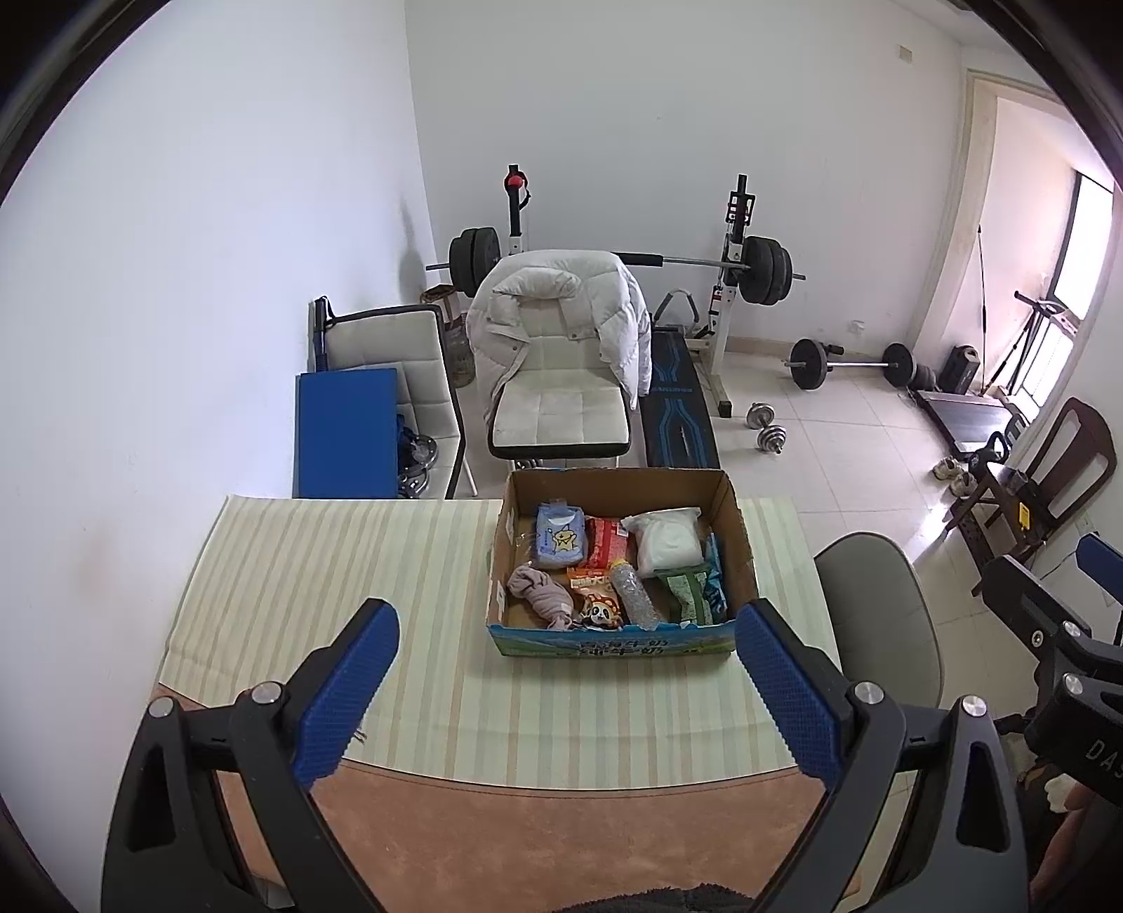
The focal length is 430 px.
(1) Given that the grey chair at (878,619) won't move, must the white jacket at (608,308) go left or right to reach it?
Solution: right
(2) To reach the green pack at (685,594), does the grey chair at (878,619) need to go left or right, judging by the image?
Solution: left
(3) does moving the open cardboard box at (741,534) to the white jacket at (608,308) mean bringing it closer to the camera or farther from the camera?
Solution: farther
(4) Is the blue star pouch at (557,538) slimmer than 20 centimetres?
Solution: yes
